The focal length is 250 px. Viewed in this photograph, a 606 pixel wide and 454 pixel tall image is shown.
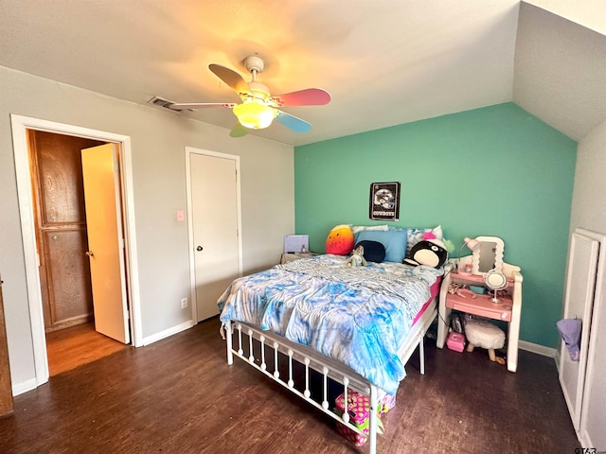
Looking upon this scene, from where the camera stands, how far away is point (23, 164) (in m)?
1.90

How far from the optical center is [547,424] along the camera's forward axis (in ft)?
5.36

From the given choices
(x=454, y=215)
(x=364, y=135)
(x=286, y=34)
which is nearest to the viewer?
(x=286, y=34)

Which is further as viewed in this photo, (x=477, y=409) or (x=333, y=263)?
(x=333, y=263)

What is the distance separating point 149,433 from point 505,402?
242 cm

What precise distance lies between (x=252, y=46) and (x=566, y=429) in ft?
10.1

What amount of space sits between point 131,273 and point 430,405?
2.81m

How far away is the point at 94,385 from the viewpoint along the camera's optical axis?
202 centimetres

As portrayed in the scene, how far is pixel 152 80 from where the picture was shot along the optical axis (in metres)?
2.00

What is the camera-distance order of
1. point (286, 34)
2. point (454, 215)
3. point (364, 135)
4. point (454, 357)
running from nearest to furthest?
1. point (286, 34)
2. point (454, 357)
3. point (454, 215)
4. point (364, 135)

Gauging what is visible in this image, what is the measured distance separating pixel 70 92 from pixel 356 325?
2816mm

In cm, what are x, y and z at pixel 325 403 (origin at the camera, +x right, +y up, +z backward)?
(14, -110, -158)

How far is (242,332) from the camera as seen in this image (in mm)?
2270

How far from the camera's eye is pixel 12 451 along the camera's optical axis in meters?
1.48

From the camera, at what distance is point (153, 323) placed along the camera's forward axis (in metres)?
2.69

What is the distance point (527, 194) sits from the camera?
94.1 inches

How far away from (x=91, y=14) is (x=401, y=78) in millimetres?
1955

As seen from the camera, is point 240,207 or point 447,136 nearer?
point 447,136

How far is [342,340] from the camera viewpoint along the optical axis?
144 cm

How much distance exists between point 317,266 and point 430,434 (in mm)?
1554

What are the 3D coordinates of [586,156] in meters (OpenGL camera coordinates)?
(2.12, 0.53, -1.90)

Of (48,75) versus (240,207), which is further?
(240,207)

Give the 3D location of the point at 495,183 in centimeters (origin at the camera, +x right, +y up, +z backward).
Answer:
(193, 44, -255)
